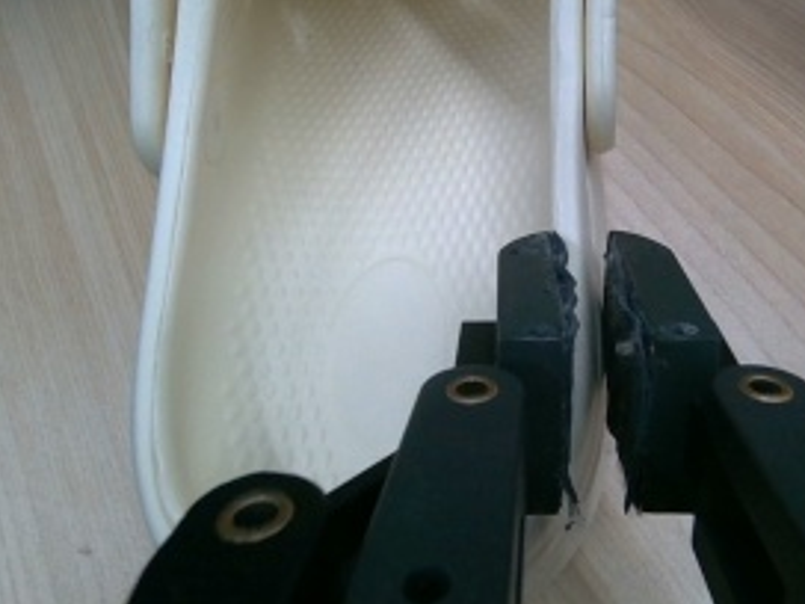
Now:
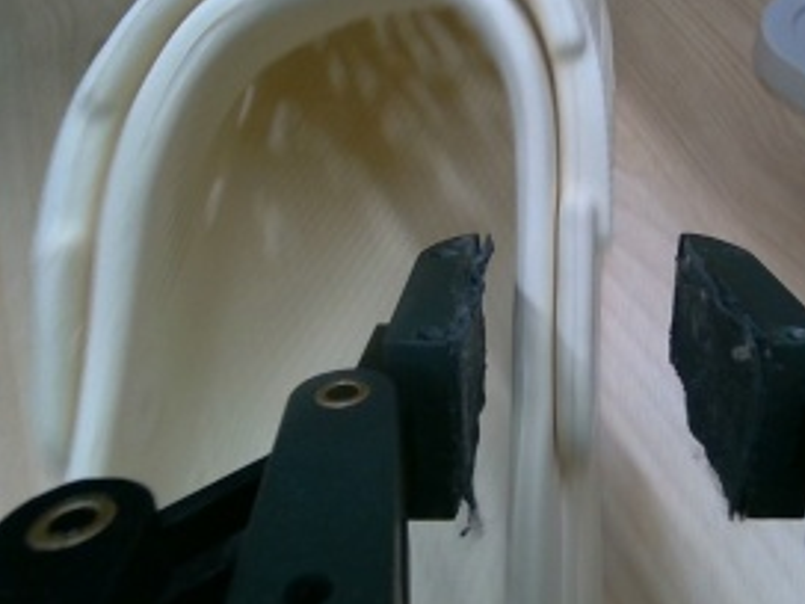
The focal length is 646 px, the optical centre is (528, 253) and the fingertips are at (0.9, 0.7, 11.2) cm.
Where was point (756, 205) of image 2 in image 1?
[733, 26]
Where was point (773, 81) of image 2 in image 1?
out of view
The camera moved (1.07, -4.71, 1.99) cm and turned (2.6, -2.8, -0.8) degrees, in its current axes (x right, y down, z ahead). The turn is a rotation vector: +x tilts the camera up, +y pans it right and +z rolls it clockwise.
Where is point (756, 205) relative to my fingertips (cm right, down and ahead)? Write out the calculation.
Match in image 1: (733, 26)
Lens distortion: small
Corrected for the turn = (733, 26) rotated by (-2.6, 2.8, 0.8) degrees = (768, 58)
Shift in y = 58 - 205 = -147 px
Pixels from centre = 58 - 253 = -195 px
Depth = (focal length × move down - pixels from centre × move ahead) / shift = (646 × (-4.71) - (-195) × 1.99) / (-147) = (-3042.66 - (-388.05)) / (-147) = -2654.61 / (-147) = 18.1 cm
Right of the camera = (x - centre x) × depth / focal length = (756 - 528) × 18.1 / 646 = 6.4 cm
Down from the camera = (y - centre y) × depth / focal length = (205 - 253) × 18.1 / 646 = -1.3 cm
Offset = (right, down, depth) - fingertips = (6.4, -1.3, 18.1) - (0.9, 0.7, 11.2) = (5.5, -2.0, 6.9) cm
Between the fingers? no
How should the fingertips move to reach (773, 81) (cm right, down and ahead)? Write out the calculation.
Match in image 1: out of view, so can't triangulate
Depth ≈ 19.6 cm
Right of the camera = (x - centre x) × depth / focal length = (773 - 528) × 19.6 / 646 = 7.4 cm
Down from the camera = (y - centre y) × depth / focal length = (81 - 253) × 19.6 / 646 = -5.2 cm
Offset = (right, down, depth) - fingertips = (7.4, -5.2, 19.6) - (0.9, 0.7, 11.2) = (6.5, -5.9, 8.4) cm
Between the fingers? no
